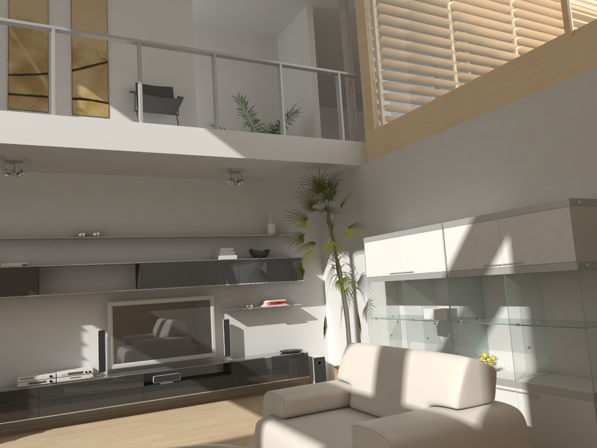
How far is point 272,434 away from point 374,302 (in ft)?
8.30

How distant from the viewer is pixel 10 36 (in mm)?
5724

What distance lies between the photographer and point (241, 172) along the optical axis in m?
6.32

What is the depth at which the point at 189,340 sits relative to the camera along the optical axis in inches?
240

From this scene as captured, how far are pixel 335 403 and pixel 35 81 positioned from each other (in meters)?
4.81

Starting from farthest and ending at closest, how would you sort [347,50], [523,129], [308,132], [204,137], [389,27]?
[308,132] > [347,50] > [389,27] > [204,137] > [523,129]

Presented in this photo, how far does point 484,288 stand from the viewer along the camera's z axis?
4577mm

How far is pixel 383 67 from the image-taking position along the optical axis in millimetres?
6076

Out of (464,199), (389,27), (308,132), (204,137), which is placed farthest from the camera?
(308,132)

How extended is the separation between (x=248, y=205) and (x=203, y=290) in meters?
1.26

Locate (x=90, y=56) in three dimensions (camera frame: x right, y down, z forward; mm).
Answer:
(-2448, -1967, 6090)

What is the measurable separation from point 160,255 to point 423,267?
10.3ft

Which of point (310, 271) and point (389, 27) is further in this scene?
point (310, 271)

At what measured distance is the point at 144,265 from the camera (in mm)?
5768

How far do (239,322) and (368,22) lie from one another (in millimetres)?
4044

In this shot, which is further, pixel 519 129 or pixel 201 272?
pixel 201 272

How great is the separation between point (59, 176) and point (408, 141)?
3894 millimetres

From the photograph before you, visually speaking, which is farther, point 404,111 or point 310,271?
point 310,271

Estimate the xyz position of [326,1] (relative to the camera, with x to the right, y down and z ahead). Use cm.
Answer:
(41, -326, 758)

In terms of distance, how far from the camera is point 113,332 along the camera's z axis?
18.8ft

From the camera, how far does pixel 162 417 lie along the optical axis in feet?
17.9

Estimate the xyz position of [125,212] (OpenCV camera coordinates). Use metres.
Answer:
(-2.02, -0.13, 6.04)

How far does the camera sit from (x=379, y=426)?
2561 millimetres
